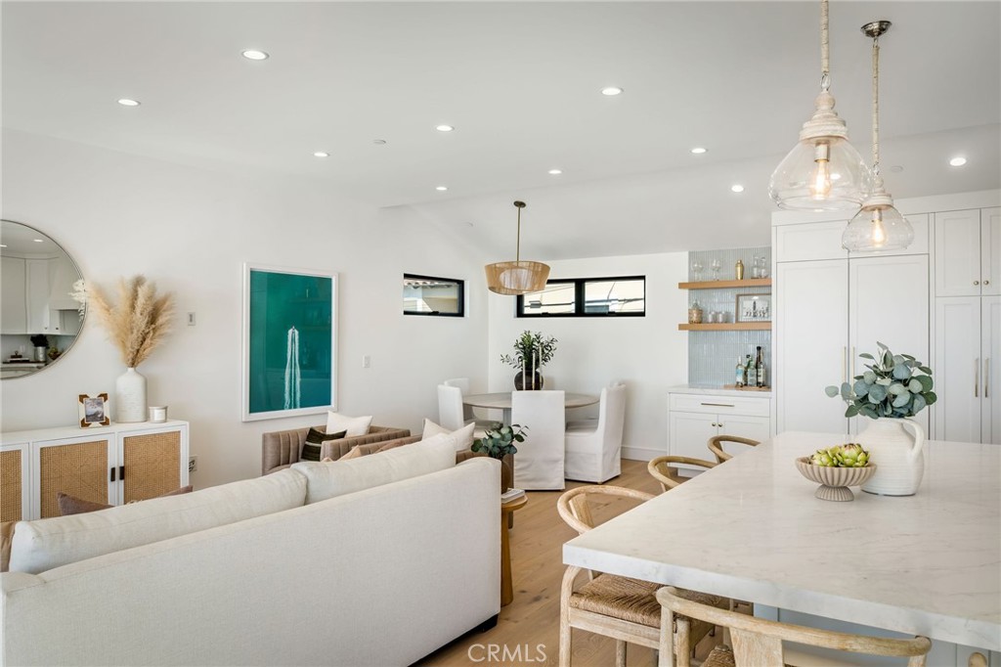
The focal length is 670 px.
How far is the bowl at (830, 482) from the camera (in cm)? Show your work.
Opposite edges: (795, 463), (874, 472)
Physical span ≈ 26.2 cm
Span in the image = √((874 − 795)² + (472 − 463)²) = 80 px
Distance from the camera = focal length × physical span / span in the image = 670 × 26.2 / 80 = 219.4 cm
